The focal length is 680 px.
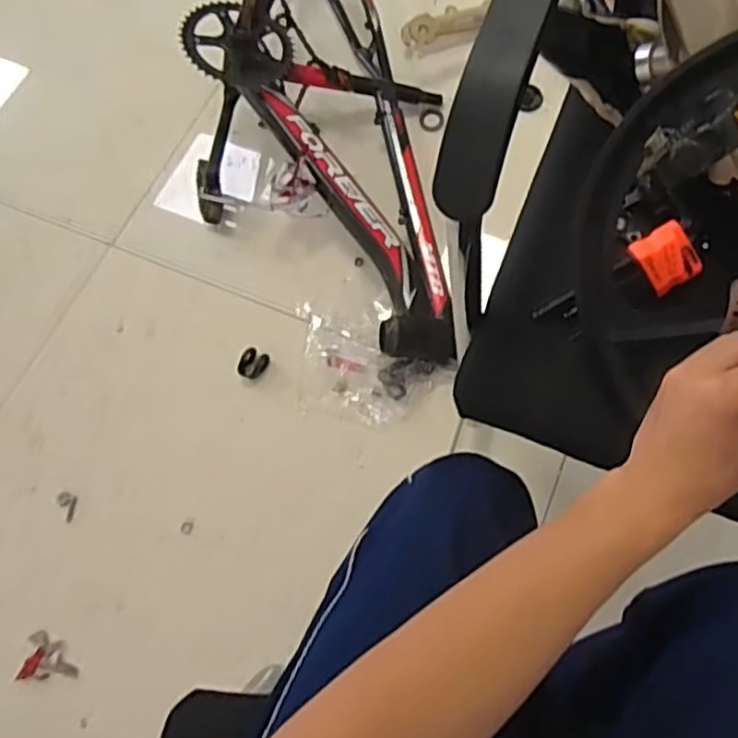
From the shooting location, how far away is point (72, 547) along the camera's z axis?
1.13 m

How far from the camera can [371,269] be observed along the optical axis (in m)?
1.12

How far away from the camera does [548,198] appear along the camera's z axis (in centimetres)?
60.4

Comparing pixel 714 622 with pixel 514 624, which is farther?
pixel 714 622

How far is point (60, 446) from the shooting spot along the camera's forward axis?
3.844 ft

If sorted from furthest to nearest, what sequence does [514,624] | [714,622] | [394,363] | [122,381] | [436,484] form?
[122,381], [394,363], [436,484], [714,622], [514,624]

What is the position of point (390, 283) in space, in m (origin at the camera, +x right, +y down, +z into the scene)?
(0.041, -0.133, 1.038)

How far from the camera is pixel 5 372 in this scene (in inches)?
47.90

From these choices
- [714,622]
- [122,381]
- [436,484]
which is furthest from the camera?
[122,381]

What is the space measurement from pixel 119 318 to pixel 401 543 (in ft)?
2.63

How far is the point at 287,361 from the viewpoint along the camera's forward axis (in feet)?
3.67

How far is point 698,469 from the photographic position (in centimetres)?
37.0

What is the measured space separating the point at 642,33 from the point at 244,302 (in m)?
0.77

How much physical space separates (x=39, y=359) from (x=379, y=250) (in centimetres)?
55.9

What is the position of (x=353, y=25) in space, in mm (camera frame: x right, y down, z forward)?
(-26, -633, 1208)

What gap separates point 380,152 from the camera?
1.16m

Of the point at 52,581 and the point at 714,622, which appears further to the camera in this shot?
the point at 52,581

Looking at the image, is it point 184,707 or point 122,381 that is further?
point 122,381

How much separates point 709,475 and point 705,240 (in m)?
0.27

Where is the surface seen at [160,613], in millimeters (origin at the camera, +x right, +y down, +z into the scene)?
(-255, 314, 1080)

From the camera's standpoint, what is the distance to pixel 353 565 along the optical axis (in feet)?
1.90

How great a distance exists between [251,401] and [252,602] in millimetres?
275

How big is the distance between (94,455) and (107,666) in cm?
28.0
